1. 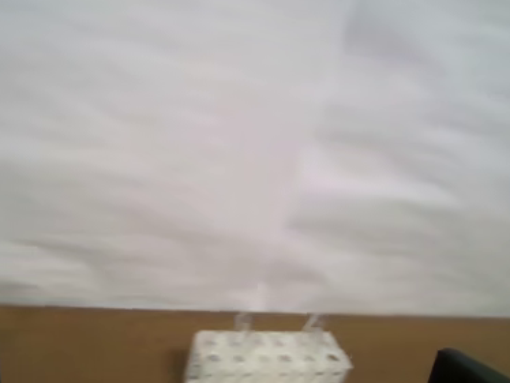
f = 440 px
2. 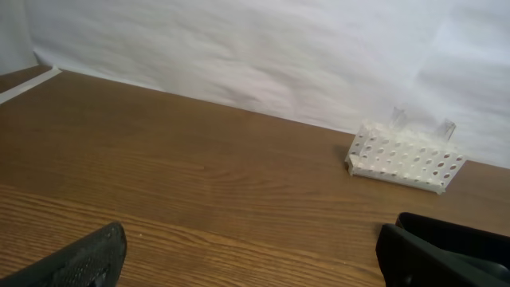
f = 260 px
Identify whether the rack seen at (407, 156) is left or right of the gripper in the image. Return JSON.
{"answer": "right"}

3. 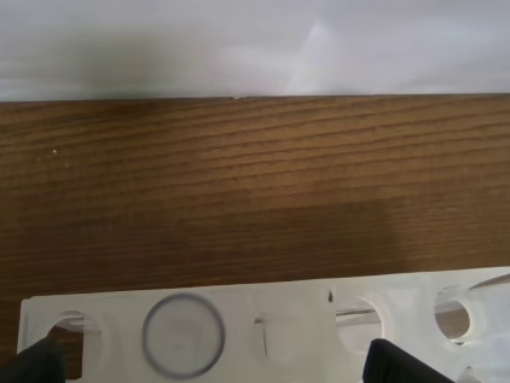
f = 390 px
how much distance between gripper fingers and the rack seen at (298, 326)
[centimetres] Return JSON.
{"answer_cm": 3.6}

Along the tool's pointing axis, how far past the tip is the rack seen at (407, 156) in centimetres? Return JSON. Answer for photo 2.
{"answer_cm": 33.2}

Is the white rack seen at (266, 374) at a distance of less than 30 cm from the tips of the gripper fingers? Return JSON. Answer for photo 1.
{"answer": false}

